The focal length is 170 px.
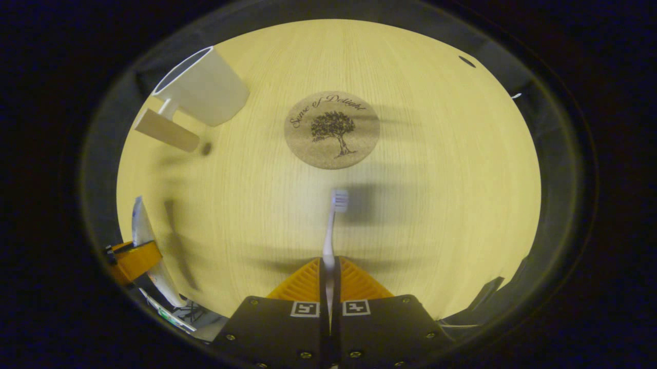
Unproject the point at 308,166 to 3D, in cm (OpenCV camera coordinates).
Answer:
(-2.0, -2.4, 15.4)

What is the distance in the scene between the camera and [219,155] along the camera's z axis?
16.2 cm

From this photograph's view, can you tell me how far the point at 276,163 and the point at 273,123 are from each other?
54mm

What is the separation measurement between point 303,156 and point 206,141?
0.470 feet

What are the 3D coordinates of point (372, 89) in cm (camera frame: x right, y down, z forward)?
(5.0, -13.0, 15.4)

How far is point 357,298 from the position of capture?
0.248ft

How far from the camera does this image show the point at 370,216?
0.485 ft

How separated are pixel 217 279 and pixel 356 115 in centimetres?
29.3

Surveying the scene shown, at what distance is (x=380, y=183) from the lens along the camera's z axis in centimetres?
14.9

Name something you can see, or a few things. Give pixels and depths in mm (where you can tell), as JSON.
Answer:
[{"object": "toothbrush", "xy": [331, 225], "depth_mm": 148}, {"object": "coaster", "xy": [332, 129], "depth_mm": 153}, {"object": "cup", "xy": [203, 87]}]

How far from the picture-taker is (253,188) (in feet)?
0.513

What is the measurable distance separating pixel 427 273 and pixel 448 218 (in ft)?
0.247

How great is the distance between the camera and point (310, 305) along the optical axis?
0.065 metres

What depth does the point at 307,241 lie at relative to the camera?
0.150 meters

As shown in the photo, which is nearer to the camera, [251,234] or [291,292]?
[291,292]

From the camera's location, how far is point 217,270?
0.506 feet
